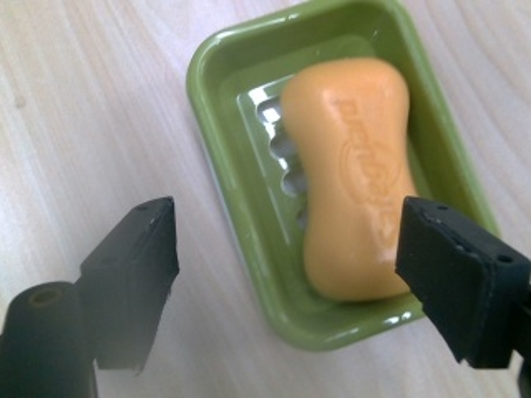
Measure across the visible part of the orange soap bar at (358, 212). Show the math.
Physical size ≈ 9.6 cm
Endpoints: (339, 60), (369, 298)
Size in the image = sqrt((369 - 339)^2 + (298 - 60)^2) = 240 px
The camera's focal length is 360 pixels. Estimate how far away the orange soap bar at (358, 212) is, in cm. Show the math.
Depth = focal length * physical size / size in the image = 360 * 9.6 / 240 = 14.4 cm
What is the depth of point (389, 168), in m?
0.139
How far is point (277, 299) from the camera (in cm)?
13.4
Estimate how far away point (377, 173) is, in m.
0.138
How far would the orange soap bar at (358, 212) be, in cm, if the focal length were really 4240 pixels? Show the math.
Depth = focal length * physical size / size in the image = 4240 * 9.6 / 240 = 169.6 cm
